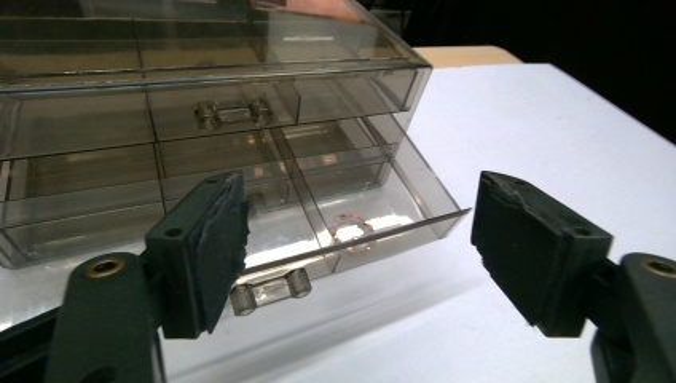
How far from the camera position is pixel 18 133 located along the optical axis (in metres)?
0.135

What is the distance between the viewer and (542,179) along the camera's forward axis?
320 mm

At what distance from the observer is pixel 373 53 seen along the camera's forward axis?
218 mm

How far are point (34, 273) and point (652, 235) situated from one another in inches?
17.75

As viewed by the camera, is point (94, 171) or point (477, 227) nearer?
point (477, 227)

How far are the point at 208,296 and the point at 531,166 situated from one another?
33.5 cm

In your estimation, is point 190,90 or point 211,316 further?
point 190,90

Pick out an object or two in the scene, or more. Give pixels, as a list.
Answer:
- small pinkish ring (351,230)

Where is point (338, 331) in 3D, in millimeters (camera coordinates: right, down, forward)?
(1, 78, 190)

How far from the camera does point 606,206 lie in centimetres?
31.1

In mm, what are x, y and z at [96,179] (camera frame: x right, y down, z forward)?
(-152, -7, 217)

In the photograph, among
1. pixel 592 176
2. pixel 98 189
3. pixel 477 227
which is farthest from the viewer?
pixel 592 176

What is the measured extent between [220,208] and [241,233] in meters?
0.017

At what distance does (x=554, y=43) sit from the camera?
935 millimetres

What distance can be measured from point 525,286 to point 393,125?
0.518 ft

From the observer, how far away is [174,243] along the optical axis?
7.0 cm

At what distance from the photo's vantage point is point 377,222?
0.805 ft

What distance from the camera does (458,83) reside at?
0.412 m
